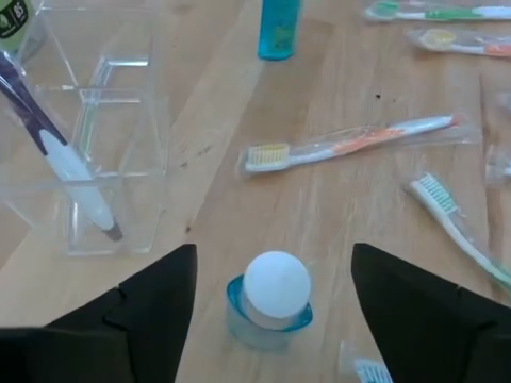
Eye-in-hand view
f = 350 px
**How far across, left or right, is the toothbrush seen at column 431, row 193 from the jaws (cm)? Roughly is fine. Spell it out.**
Twelve centimetres right

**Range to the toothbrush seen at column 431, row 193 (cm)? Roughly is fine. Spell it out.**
Twenty-three centimetres

